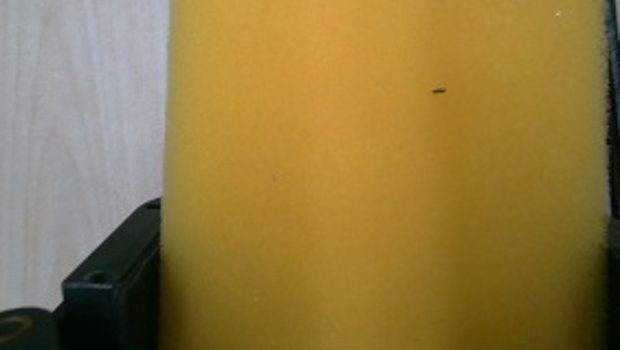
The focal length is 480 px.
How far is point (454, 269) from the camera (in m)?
0.06
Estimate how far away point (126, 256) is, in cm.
6.6
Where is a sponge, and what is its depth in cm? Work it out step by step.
Pixel: (383, 212)
Opposite edges: (166, 184), (603, 192)
Span in pixels = sqrt((603 - 166)**2 + (192 - 184)**2) = 437 px
Actual span ~ 6.1 cm
Distance = focal length * actual span / span in pixels = 480 * 6.1 / 437 = 6.7 cm
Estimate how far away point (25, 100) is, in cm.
17.0
